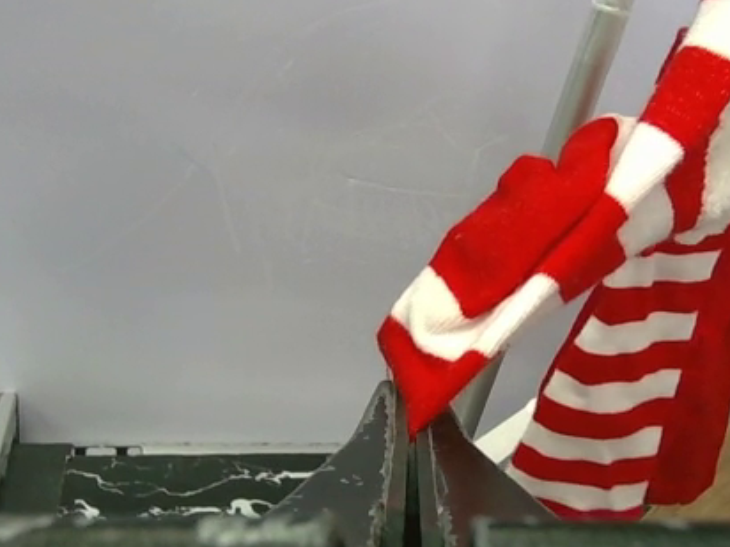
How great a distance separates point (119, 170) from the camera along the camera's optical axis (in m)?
0.504

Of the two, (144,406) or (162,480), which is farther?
(144,406)

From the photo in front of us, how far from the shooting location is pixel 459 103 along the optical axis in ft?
1.757

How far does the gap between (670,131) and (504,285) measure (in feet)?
0.135

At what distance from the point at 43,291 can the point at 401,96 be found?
11.86 inches

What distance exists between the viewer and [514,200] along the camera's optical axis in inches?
4.94

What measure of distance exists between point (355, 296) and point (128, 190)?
0.634 ft

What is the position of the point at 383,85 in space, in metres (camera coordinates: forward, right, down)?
(0.518, 0.014, -0.138)

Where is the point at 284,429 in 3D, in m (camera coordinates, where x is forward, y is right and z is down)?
(0.621, -0.071, 0.139)

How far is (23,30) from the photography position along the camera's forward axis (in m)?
0.456

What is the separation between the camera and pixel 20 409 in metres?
0.565

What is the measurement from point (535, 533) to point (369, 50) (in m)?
0.503

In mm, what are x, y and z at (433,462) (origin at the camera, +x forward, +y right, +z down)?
(94, 9, 26)

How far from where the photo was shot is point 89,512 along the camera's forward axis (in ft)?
1.536

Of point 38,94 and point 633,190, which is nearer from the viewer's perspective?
point 633,190

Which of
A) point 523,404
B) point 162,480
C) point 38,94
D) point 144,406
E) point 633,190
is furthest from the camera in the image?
point 523,404

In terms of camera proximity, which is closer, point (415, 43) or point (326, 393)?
point (415, 43)

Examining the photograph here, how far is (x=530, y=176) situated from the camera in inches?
5.04

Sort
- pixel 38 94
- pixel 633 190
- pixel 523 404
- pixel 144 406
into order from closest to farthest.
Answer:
pixel 633 190
pixel 38 94
pixel 144 406
pixel 523 404

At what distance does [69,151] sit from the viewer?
0.492 meters

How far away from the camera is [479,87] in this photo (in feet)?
1.751

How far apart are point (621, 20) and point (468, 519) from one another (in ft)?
1.210

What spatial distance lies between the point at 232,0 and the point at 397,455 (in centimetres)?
43.7
